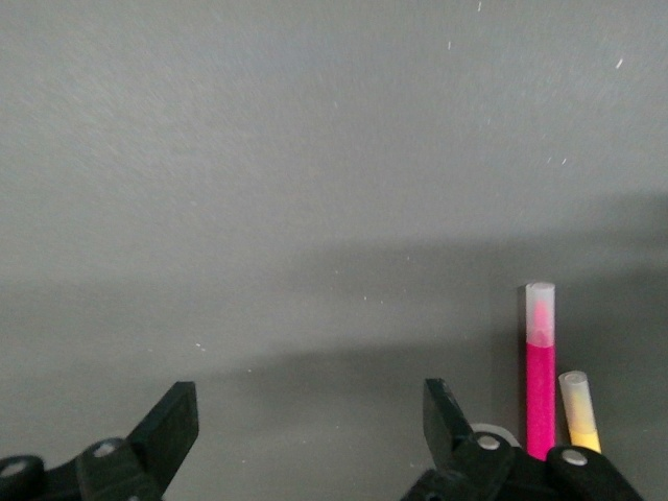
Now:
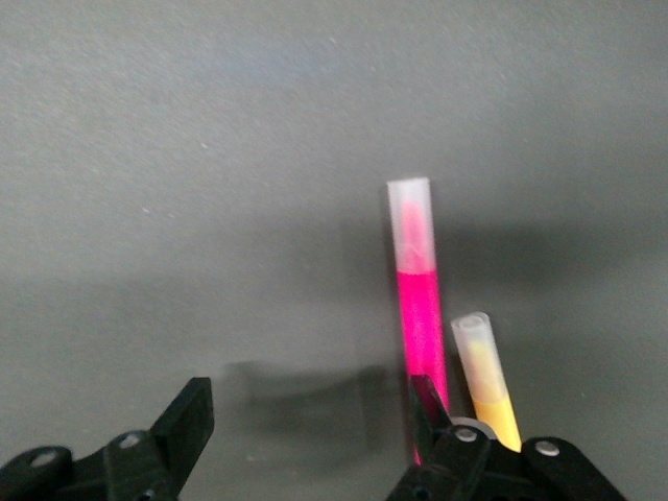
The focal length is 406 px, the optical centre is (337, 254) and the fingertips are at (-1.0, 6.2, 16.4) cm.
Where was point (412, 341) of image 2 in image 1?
[535, 392]
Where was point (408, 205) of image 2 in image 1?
[539, 302]
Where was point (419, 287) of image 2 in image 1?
[542, 356]
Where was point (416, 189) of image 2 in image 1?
[547, 293]
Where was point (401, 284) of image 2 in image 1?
[529, 353]
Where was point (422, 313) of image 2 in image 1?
[542, 373]
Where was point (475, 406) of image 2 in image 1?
[571, 436]
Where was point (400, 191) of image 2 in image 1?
[534, 293]
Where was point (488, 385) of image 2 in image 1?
[582, 422]
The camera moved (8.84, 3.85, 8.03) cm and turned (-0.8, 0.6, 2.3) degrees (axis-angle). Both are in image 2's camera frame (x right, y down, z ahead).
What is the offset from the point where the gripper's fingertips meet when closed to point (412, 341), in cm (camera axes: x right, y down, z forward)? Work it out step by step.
Same point in image 1: (535, 392)
Lens distortion: small
With the camera's turn undone = (535, 392) rotated by (0.8, -0.6, -2.3) degrees = (534, 377)
Disparity in x = 534 − 412 = 122 px
Pixels from centre = 534 − 337 = 197 px
Depth = (focal length × move right − pixels from centre × move ahead) ÷ disparity = (406 × 8.84 − 197 × 8.03) ÷ 122 = (3589.04 − 1581.91) ÷ 122 = 2007.13 ÷ 122 = 16.5 cm
Right of the camera = (x − centre x) × depth ÷ focal length = (412 − 337) × 16.5 ÷ 406 = 3.0 cm
Down from the camera = (y − centre y) × depth ÷ focal length = (341 − 254) × 16.5 ÷ 406 = 3.5 cm
From the fingertips = (right, down, depth) − fingertips = (3.0, 3.5, 16.5) − (-1.0, 6.2, 16.4) = (4.0, -2.7, 0.1) cm
Between the fingers? no
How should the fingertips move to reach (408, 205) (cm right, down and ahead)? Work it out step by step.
Same point in image 1: (539, 302)
Lens distortion: small
With the camera's turn undone = (539, 302) rotated by (0.8, -0.6, -2.3) degrees = (535, 288)
Disparity in x = 535 − 408 = 127 px
Pixels from centre = 535 − 337 = 198 px
Depth = (focal length × move right − pixels from centre × move ahead) ÷ disparity = (406 × 8.84 − 198 × 8.03) ÷ 127 = (3589.04 − 1589.94) ÷ 127 = 1999.1 ÷ 127 = 15.7 cm
Right of the camera = (x − centre x) × depth ÷ focal length = (408 − 337) × 15.7 ÷ 406 = 2.7 cm
Down from the camera = (y − centre y) × depth ÷ focal length = (205 − 254) × 15.7 ÷ 406 = -1.9 cm
From the fingertips = (right, down, depth) − fingertips = (2.7, -1.9, 15.7) − (-1.0, 6.2, 16.4) = (3.7, -8.1, -0.7) cm
Between the fingers? no
